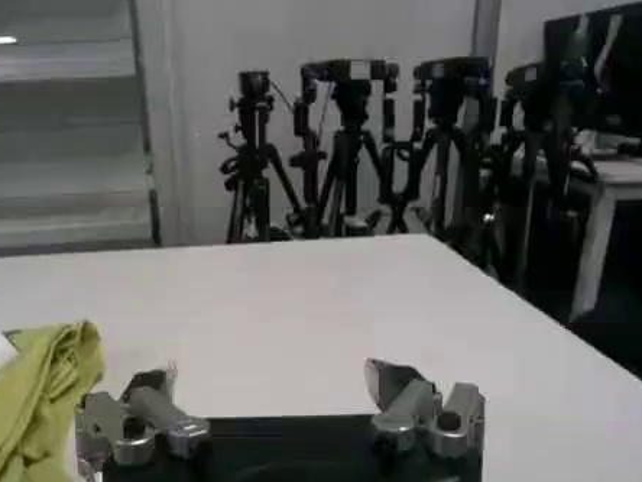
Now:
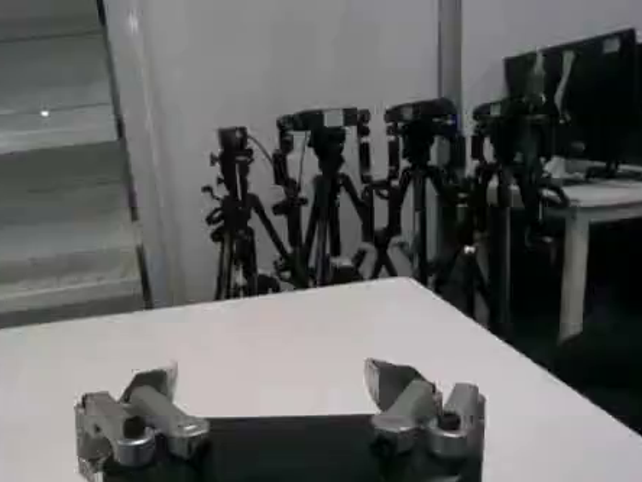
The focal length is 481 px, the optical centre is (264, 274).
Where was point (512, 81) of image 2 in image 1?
[551, 46]
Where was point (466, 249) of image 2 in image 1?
[486, 217]
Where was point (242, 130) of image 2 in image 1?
[264, 76]
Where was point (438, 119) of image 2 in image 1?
[470, 78]
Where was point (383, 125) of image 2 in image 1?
[411, 82]
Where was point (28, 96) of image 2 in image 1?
[45, 25]
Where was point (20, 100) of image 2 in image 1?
[37, 29]
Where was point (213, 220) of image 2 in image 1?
[227, 170]
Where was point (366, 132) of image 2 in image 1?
[393, 88]
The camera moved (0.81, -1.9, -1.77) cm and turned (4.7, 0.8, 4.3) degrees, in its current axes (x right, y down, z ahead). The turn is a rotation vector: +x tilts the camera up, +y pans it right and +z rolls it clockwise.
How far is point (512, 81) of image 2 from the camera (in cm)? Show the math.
Same point in image 1: (551, 46)
Lens distortion: small
Corrected for the turn = (551, 46) rotated by (-4.7, -0.8, -4.3) degrees = (516, 75)
Parallax in y = 75 - 81 = -6 px, too small to triangulate
Depth ≈ 174.1 cm
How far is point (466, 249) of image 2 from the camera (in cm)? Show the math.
Same point in image 1: (486, 217)
Lens distortion: small
Corrected for the turn = (486, 217) rotated by (-4.7, -0.8, -4.3) degrees = (473, 241)
Parallax in y = 241 - 249 = -8 px, too small to triangulate
Depth ≈ 124.7 cm
